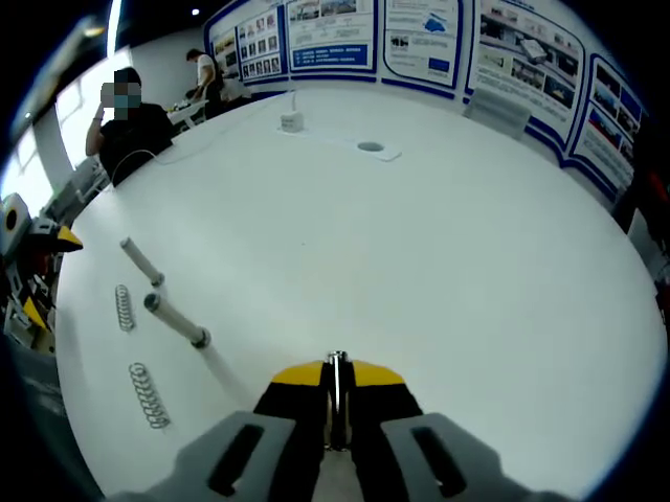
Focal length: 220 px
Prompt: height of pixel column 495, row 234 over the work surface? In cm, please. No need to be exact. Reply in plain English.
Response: It's 0 cm up.

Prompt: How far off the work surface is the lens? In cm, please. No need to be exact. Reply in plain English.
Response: The camera is at 14 cm.

